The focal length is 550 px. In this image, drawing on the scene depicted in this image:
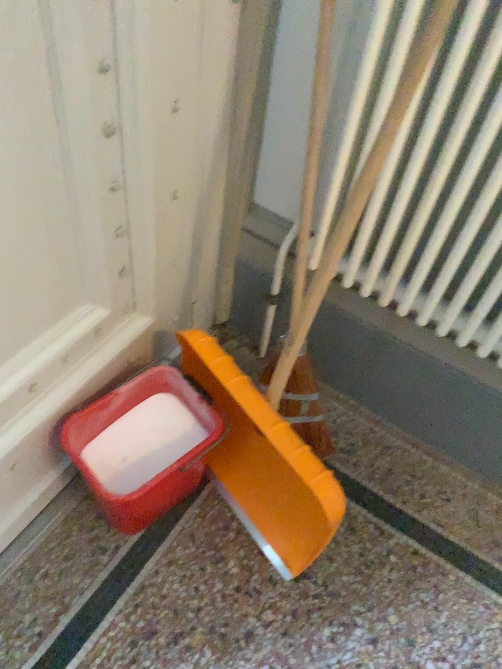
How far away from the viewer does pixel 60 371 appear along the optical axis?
1119 millimetres

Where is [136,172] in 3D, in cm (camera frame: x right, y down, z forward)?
(-21, -28, 100)

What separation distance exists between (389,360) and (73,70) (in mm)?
1000

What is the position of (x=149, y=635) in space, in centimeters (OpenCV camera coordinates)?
(-21, 63, 113)

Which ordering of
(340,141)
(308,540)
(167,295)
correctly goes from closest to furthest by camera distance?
1. (340,141)
2. (308,540)
3. (167,295)

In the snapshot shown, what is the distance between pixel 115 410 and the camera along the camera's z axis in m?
1.23

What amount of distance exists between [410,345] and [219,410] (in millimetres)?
493

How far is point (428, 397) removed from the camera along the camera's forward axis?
1427 millimetres

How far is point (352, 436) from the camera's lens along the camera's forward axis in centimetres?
151

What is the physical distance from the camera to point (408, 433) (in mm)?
1526

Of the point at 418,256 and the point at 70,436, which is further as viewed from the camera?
the point at 70,436

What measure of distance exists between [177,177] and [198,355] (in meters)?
0.41

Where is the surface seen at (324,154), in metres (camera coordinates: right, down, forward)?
(0.15, -0.35, 1.13)

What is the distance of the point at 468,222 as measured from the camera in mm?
1000

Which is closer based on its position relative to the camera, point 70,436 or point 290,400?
point 70,436

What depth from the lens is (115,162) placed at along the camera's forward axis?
0.96m

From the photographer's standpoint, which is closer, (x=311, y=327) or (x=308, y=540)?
(x=308, y=540)

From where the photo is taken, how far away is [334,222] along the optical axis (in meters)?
1.08

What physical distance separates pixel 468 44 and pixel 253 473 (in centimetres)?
98

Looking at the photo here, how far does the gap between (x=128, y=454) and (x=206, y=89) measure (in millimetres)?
794

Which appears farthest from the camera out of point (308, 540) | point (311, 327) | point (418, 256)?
point (311, 327)

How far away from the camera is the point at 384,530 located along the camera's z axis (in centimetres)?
135

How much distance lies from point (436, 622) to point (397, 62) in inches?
44.9
